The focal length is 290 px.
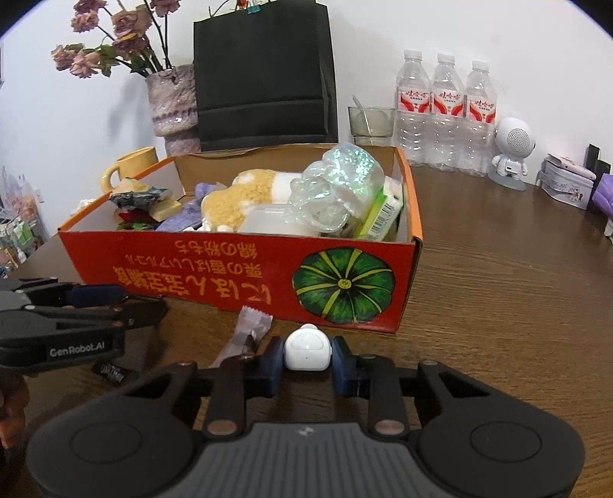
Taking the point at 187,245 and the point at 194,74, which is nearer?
the point at 187,245

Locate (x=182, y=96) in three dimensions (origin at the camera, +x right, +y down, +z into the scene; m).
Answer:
(-0.255, -0.366, 0.457)

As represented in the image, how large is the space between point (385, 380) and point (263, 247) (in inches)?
4.07

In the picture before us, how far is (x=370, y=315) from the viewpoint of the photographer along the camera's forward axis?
17.3 cm

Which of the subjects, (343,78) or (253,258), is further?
(343,78)

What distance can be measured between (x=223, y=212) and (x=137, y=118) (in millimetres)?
681

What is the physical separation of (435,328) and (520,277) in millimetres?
124

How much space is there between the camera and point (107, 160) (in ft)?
2.41

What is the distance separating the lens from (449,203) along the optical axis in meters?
0.35

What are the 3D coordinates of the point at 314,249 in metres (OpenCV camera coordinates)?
(0.004, -0.014, 0.150)

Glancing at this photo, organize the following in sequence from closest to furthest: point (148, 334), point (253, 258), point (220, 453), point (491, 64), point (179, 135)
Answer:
point (220, 453) → point (253, 258) → point (148, 334) → point (491, 64) → point (179, 135)

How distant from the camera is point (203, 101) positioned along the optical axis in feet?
1.46

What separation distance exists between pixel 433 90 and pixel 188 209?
1.459 feet

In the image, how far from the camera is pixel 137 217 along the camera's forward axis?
0.27 meters

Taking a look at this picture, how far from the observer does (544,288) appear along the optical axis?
0.661ft

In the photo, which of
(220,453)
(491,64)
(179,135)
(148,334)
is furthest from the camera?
(179,135)

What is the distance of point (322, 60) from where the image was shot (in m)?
0.36

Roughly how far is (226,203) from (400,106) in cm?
37.4

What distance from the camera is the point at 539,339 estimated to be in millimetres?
159

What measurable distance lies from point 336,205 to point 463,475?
180 millimetres

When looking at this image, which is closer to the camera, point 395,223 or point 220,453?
point 220,453

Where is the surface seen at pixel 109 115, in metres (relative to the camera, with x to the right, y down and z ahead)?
(-0.624, -0.505, 0.627)

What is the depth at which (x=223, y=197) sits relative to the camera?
257 millimetres
